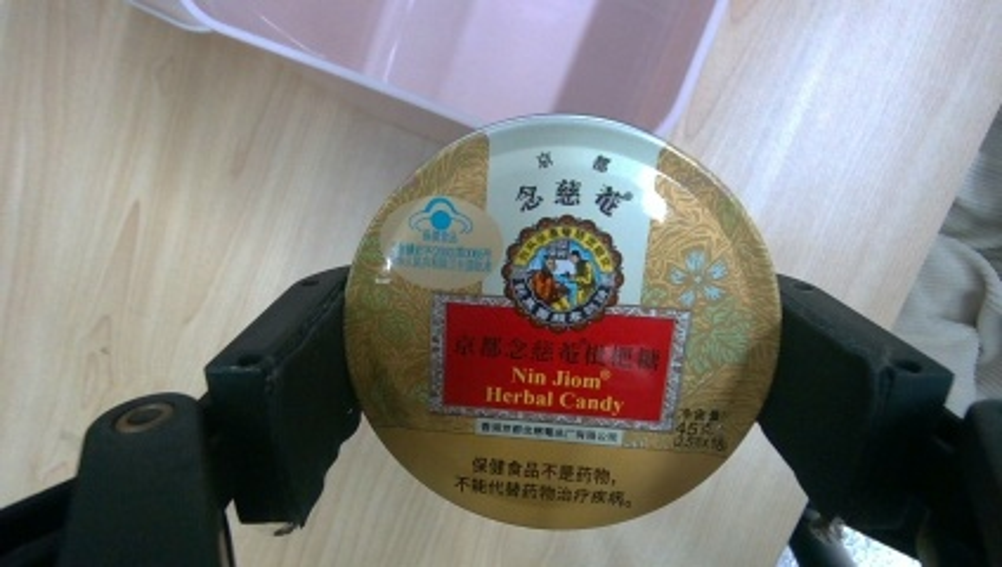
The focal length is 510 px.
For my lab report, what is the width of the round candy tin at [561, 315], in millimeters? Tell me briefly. In reality, the round candy tin at [561, 315] is 69 millimeters wide.
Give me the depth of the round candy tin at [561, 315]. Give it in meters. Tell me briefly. Along the camera's viewing axis, the round candy tin at [561, 315] is 0.080 meters out.
